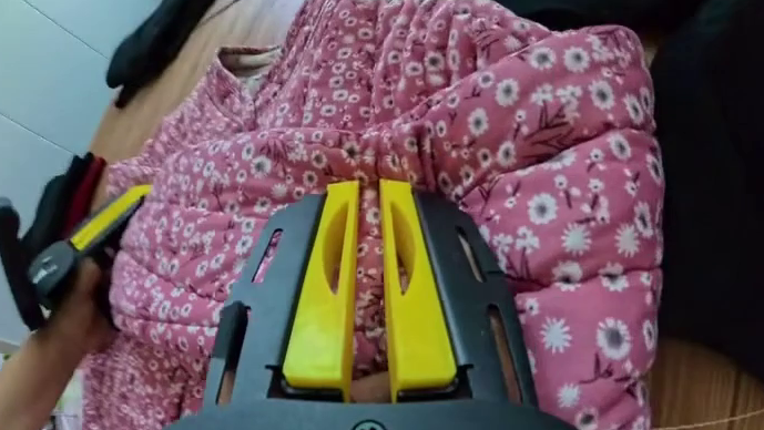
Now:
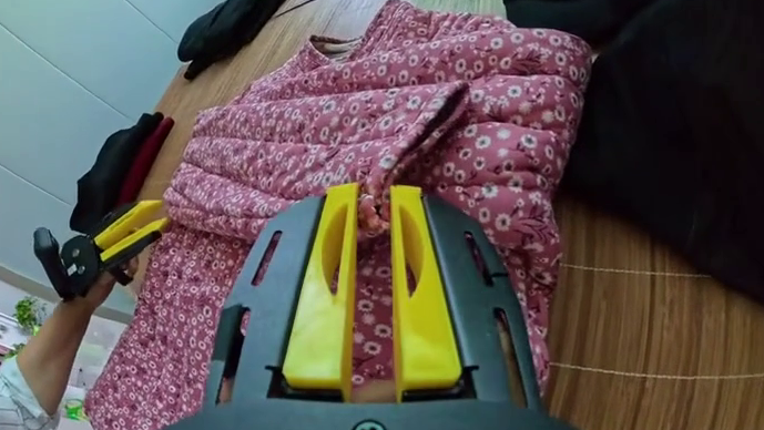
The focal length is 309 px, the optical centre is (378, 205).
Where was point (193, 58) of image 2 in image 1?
[122, 83]
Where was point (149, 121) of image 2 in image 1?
[80, 164]
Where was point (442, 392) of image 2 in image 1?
on the gripper
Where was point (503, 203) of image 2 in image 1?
out of view
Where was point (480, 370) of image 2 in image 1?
on the gripper
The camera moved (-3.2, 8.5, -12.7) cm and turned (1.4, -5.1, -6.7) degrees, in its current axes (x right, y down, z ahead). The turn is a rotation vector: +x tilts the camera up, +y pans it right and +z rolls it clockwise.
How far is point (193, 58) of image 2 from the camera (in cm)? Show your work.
Same point in image 1: (122, 83)
Lens distortion: too large to triangulate
Depth ≈ 103.2 cm
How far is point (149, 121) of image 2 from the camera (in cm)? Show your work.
Same point in image 1: (80, 164)
Lens distortion: too large to triangulate
Depth ≈ 89.0 cm
